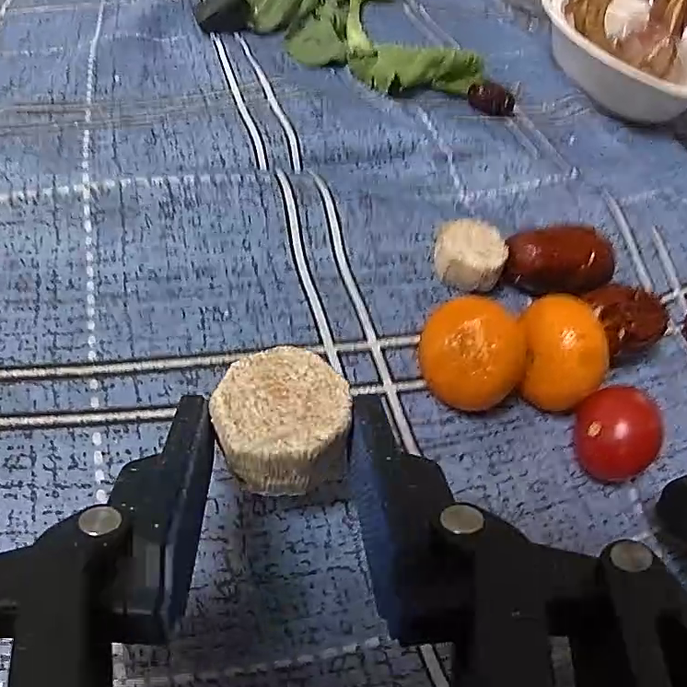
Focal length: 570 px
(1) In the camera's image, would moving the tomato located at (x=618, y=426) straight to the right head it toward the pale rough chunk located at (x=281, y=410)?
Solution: no
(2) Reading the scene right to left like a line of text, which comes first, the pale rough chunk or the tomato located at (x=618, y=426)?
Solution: the tomato
